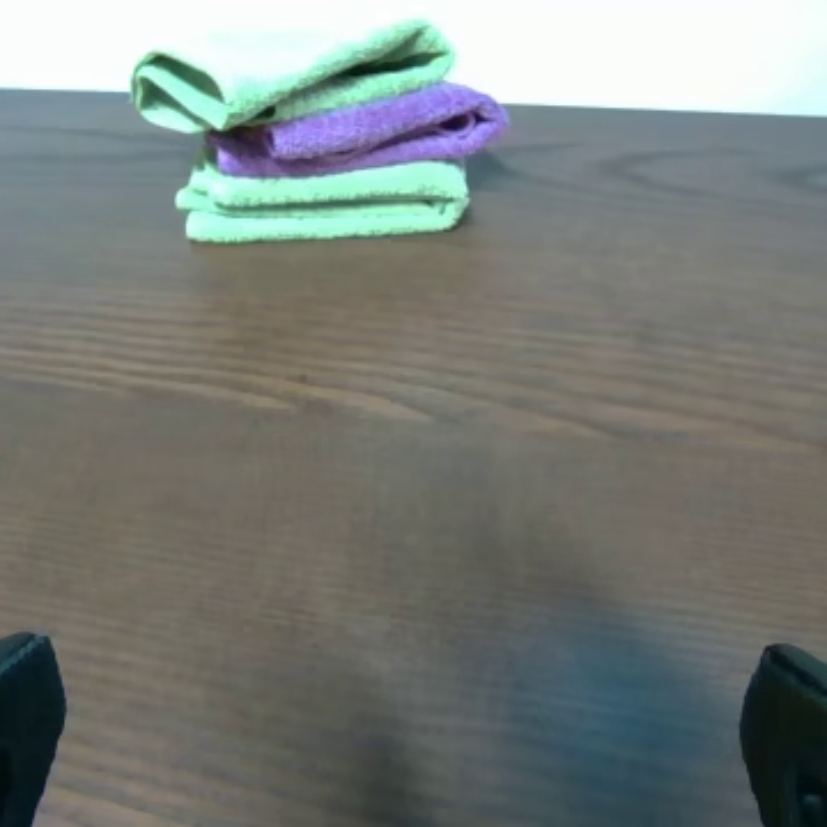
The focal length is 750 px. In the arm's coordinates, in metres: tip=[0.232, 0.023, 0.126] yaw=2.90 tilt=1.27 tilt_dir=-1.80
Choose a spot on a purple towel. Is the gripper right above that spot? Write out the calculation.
Purple towel: at (433, 125)
Where the gripper would land: below the picture
Error right in the picture ≈ 0.018 m
Error up in the picture ≈ 0.371 m
Picture right, in the arm's axes = (cos(yaw), sin(yaw)) = (cos(2.90), sin(2.90)) = (-0.971, 0.239)
Picture up, in the arm's axes = (-sin(yaw), cos(yaw)) = (-0.239, -0.971)
Move = error right × picture right + error up × picture up = 0.018 × (-0.971, 0.239) + 0.371 × (-0.239, -0.971) = (-0.106, -0.356) m
New position = tip + move = (0.232, 0.023) + (-0.106, -0.356) = (0.126, -0.333) m
Distance to move = √((-0.106)² + (-0.356)²) = 0.371 m
Lined up (within 0.02 m)? 0.371 ≥ 0.02, so no
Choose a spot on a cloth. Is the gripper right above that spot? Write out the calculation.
Cloth: at (244, 76)
Where the gripper would land: below the picture
Error right in the picture ≈ -0.074 m
Error up in the picture ≈ 0.321 m
Picture right, in the arm's axes = (cos(yaw), sin(yaw)) = (cos(2.90), sin(2.90)) = (-0.971, 0.239)
Picture up, in the arm's axes = (-sin(yaw), cos(yaw)) = (-0.239, -0.971)
Move = error right × picture right + error up × picture up = -0.074 × (-0.971, 0.239) + 0.321 × (-0.239, -0.971) = (-0.005, -0.329) m
New position = tip + move = (0.232, 0.023) + (-0.005, -0.329) = (0.227, -0.306) m
Distance to move = √((-0.005)² + (-0.329)²) = 0.329 m
Lined up (within 0.02 m)? 0.329 ≥ 0.02, so no
